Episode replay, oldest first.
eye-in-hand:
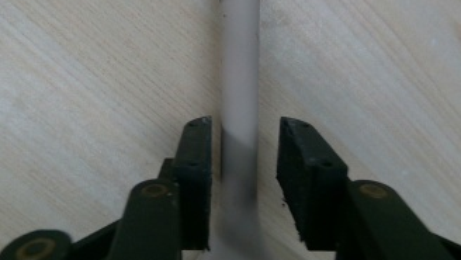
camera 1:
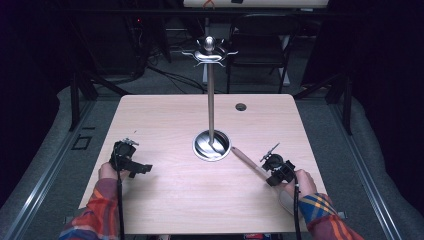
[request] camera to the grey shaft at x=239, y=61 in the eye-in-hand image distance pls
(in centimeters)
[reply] Around 9.1 centimeters.
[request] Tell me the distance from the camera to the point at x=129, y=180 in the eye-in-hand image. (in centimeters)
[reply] The camera is 11.8 centimeters from the point at x=129, y=180 in the eye-in-hand image.
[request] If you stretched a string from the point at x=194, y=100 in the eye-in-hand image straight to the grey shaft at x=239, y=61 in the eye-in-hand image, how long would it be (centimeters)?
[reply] Straight line: 3.3 centimeters.
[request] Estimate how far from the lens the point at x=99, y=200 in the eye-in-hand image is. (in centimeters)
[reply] Somewhere near 11.7 centimeters.
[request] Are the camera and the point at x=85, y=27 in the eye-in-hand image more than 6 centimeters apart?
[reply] yes
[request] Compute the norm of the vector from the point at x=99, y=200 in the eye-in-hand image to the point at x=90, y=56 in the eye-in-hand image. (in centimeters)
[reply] Just about 5.5 centimeters.
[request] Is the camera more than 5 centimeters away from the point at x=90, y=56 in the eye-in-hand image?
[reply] yes
